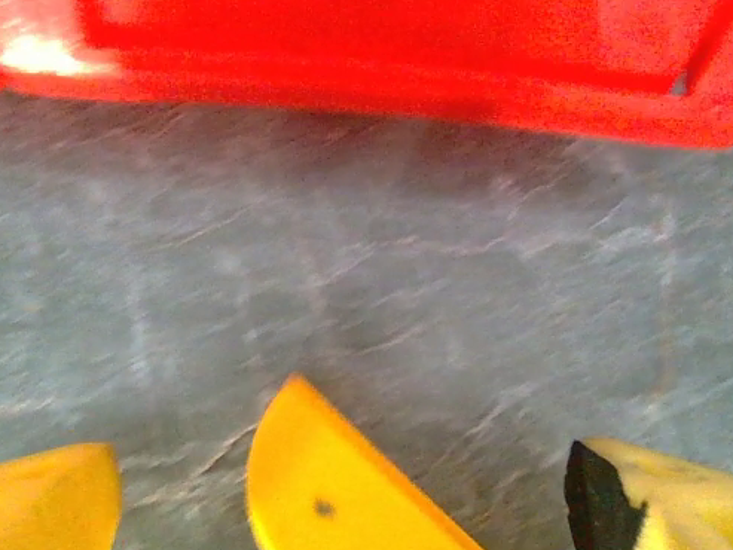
what is distance of the point at <15, 247> to the camera
Roughly is fine.

110 mm

Find out if the point at <335, 52> is farther than 70 mm from the camera
(Y/N)

Y

I'd like the distance from the camera to the point at <678, 36>. Roughly is fine.

85 mm

For this image, determine the depth of the point at <36, 39>. Roughly is fine.

78 mm

Is the point at <133, 522> nearer than 55 mm to the camera or not? (Y/N)

N

